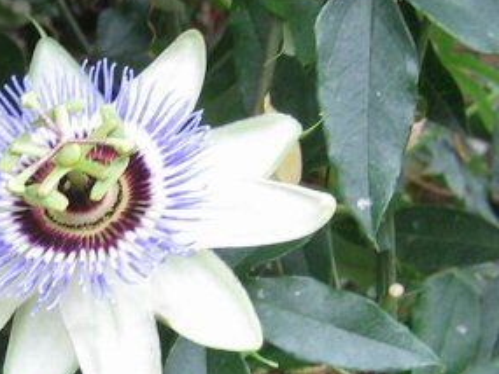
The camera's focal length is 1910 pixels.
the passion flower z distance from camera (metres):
0.365
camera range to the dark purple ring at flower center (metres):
0.366
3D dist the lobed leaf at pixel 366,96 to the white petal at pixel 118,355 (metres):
0.070
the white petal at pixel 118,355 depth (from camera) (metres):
0.346
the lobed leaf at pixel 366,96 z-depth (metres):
0.365
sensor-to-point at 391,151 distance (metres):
0.360
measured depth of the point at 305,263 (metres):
0.410
